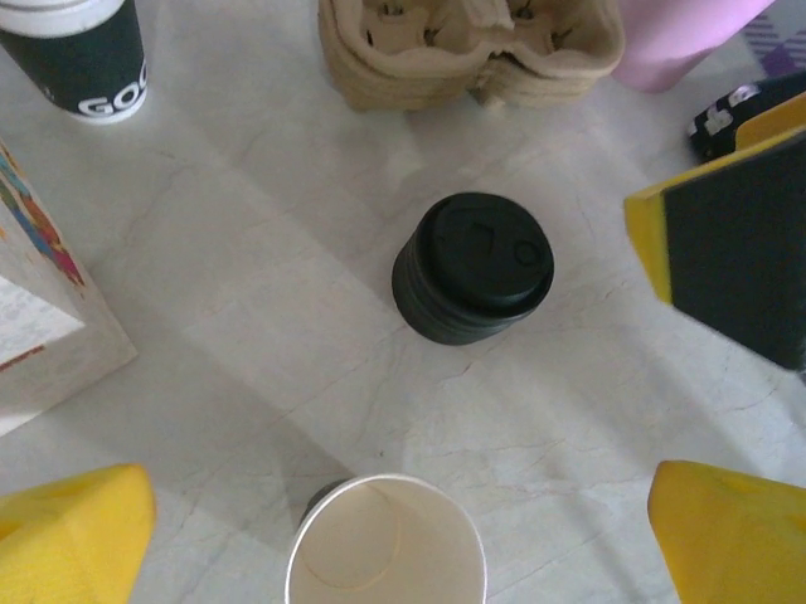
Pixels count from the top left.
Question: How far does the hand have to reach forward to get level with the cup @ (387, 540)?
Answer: Around 14.3 cm to go.

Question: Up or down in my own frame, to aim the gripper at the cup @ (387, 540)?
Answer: It's down in the gripper's frame.

